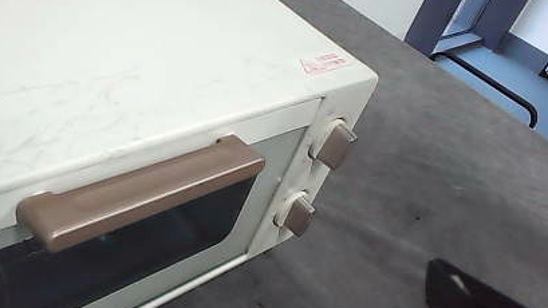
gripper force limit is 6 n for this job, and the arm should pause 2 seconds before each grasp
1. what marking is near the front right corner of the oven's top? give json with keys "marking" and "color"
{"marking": "small printed warning-style label with a triangle and text", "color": "red"}
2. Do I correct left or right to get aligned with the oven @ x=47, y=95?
Pretty sure it's left.
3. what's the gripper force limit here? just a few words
6 n
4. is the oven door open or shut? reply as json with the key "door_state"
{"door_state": "shut"}
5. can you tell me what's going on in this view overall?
a cream countertop oven with a brown handle and two brown knobs sits on a dark grey surface. there's a blue area in the background at the top right, and a black object pokes in at the bottom right.
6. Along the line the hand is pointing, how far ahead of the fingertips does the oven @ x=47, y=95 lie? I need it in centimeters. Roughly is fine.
About 19 cm.
